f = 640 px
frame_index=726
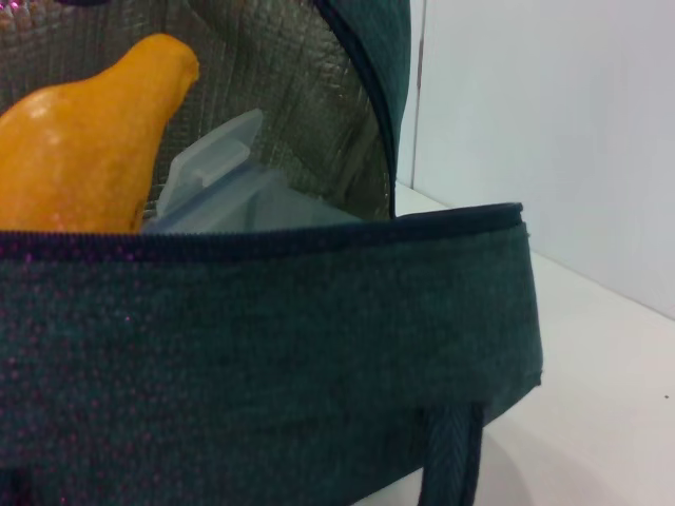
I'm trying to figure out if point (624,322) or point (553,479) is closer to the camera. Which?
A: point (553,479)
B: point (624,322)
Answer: A
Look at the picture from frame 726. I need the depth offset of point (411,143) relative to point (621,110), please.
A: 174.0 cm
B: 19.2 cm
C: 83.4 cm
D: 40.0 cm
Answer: B
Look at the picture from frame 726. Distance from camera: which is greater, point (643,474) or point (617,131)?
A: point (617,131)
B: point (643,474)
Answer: A
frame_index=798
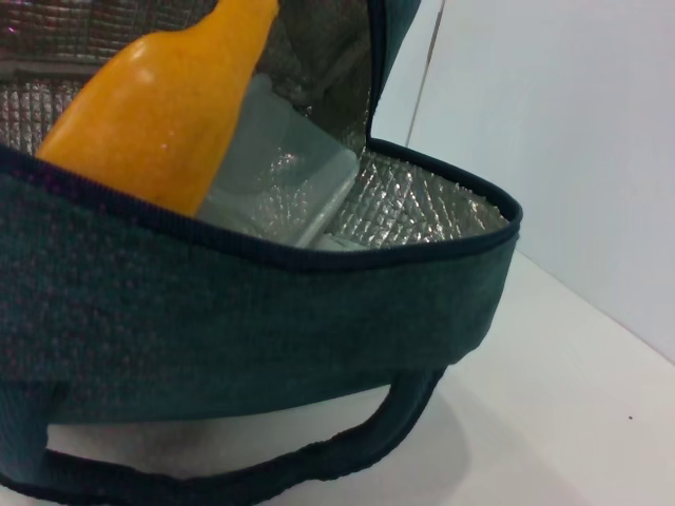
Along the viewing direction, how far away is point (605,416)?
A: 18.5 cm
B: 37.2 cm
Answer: B
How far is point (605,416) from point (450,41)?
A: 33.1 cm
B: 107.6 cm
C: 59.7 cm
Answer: A
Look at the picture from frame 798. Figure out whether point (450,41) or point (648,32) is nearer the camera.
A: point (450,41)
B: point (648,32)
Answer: B
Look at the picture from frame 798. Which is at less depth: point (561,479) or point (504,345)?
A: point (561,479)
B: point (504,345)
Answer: A
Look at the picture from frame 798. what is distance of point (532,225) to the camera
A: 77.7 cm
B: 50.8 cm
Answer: B
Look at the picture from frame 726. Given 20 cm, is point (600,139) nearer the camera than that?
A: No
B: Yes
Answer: A
